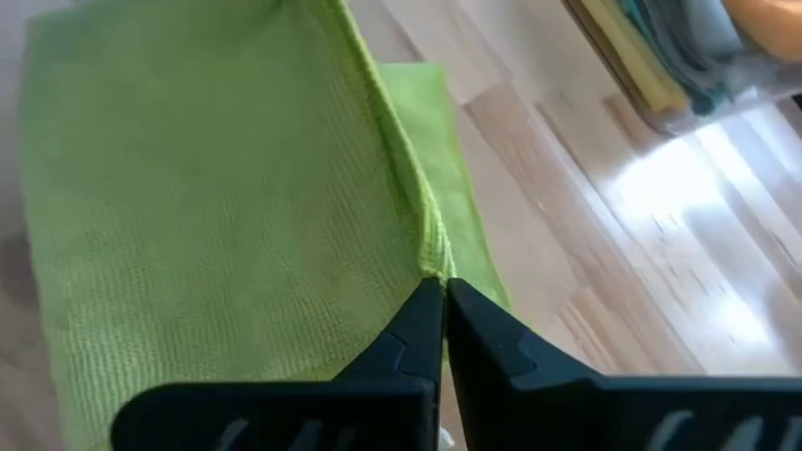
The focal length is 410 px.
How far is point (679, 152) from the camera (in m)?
0.271
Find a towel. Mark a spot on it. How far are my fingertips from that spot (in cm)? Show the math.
Where the fingertips would meet: at (445, 296), depth ≈ 10.9 cm
Towel: at (248, 202), depth ≈ 16.5 cm
Forward = object depth - fingertip depth = 16.5 - 10.9 = 5.6 cm
Right of the fingertips ≈ -7.4 cm
Down from the fingertips ≈ -2.9 cm
Distance = sqrt(forward^2 + right^2 + down^2) = sqrt(5.6^2 + (-7.4)^2 + (-2.9)^2) = 9.7 cm
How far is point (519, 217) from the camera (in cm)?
21.8
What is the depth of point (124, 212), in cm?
15.2
